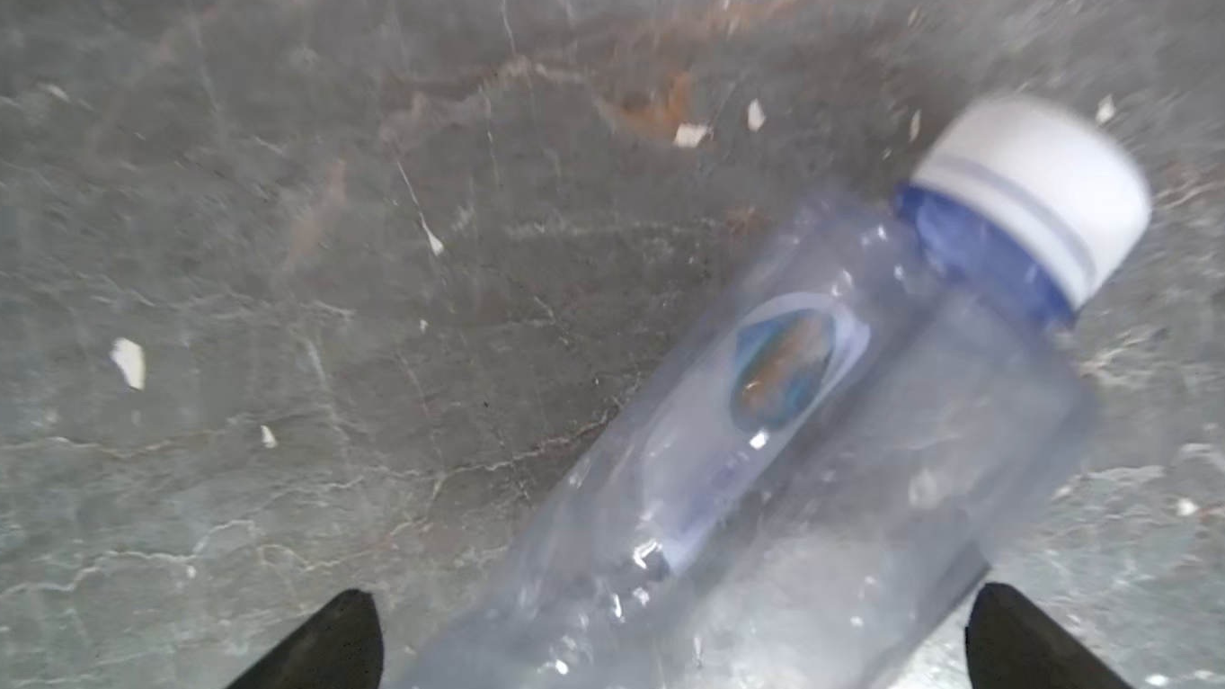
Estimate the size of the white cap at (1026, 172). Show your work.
Physical size ≈ 3.2 cm
Endpoints: (956, 118), (1129, 251)
Apparent size = √((1129 − 956)² + (251 − 118)²) = 218 px
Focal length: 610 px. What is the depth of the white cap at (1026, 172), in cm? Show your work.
Distance = focal length × physical size / apparent size = 610 × 3.2 / 218 = 9.0 cm
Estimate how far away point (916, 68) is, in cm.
12.8
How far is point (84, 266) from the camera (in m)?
0.132
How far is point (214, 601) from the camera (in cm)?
13.2
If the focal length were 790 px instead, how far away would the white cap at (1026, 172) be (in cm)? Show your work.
Distance = focal length × physical size / apparent size = 790 × 3.2 / 218 = 11.6 cm
